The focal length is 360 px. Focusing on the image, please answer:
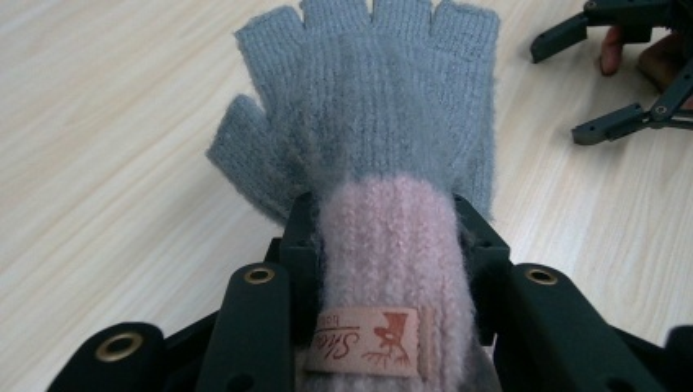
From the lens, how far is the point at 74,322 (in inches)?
7.05

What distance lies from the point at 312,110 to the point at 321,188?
0.075ft

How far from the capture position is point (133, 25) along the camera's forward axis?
0.265m

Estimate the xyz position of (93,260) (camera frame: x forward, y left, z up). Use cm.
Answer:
(19.3, 13.8, -3.5)

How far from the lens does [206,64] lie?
257 millimetres

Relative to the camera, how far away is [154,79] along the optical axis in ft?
0.809

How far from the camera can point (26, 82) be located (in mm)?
235

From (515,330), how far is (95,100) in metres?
0.275

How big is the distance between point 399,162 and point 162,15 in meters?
0.276

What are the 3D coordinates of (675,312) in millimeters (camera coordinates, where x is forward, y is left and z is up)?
(214, -200, -71)

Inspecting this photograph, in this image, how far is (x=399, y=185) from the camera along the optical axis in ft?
0.268

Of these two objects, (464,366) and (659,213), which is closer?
(464,366)

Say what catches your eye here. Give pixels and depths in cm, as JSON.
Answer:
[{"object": "grey fingerless glove", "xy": [368, 105], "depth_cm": 9.2}, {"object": "label", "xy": [365, 338], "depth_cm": 6.5}]

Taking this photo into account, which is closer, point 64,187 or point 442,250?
point 442,250

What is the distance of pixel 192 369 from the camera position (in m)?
0.065

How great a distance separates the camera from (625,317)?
20.9cm

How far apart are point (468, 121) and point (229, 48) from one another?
211 mm

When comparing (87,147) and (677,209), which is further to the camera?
(677,209)
